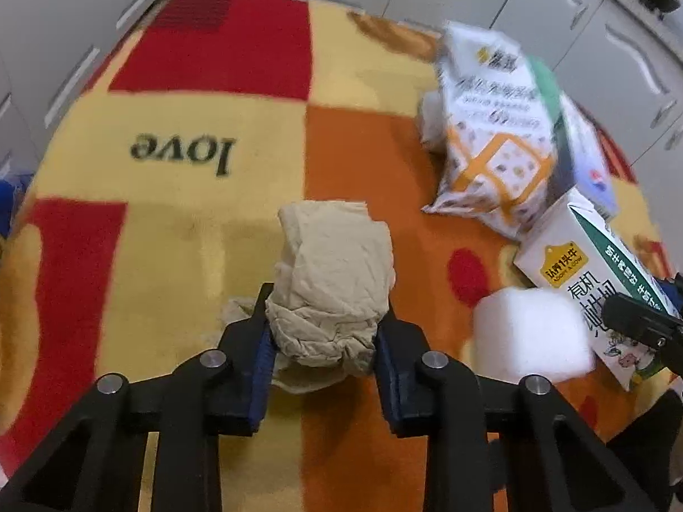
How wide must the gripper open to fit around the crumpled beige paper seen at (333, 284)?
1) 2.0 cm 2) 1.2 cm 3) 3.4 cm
3) 3.4 cm
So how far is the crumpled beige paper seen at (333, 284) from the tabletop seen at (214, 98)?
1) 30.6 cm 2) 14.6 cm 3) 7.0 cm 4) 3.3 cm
2) 14.6 cm
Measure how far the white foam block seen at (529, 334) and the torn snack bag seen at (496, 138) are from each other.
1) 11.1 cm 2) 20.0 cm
1) 11.1 cm
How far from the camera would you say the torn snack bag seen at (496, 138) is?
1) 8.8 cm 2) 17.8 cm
2) 17.8 cm
